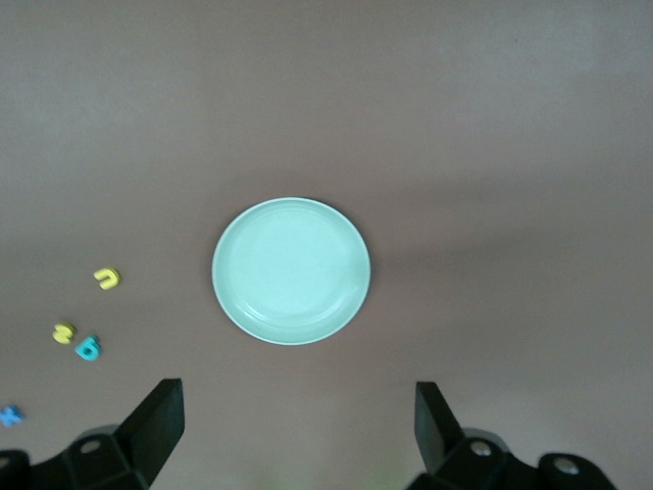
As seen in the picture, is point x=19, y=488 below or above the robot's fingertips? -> Below.
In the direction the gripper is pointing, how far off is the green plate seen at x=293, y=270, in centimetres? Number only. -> 35.7
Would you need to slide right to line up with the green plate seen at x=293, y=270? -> Nope.
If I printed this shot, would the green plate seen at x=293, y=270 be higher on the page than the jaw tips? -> Yep.
